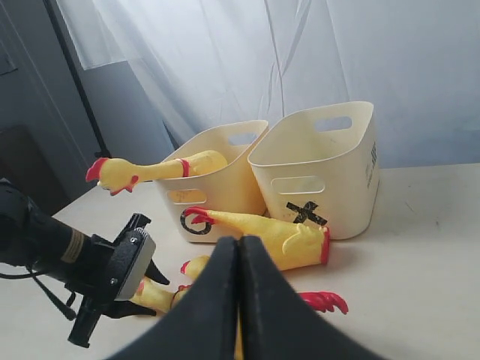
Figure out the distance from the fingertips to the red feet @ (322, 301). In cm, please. 27.3
